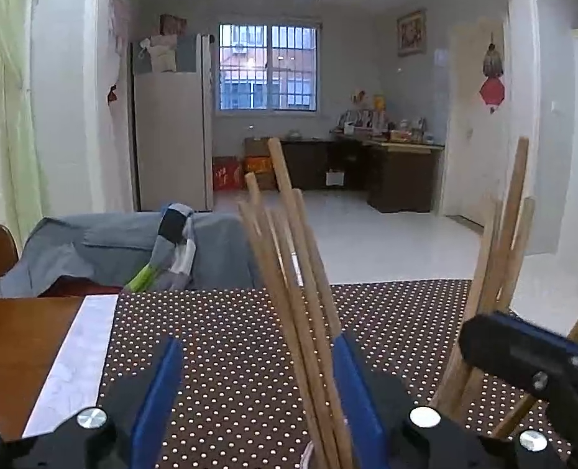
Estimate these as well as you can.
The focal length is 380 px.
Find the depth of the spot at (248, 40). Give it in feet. Approx. 13.5 feet
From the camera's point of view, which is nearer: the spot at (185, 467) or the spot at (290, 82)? The spot at (185, 467)
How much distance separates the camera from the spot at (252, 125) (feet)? Approx. 14.5 feet
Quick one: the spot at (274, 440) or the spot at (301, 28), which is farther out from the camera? The spot at (301, 28)
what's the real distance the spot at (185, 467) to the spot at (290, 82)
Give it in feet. Approx. 15.1 feet
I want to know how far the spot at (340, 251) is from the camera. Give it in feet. Approx. 8.7 feet
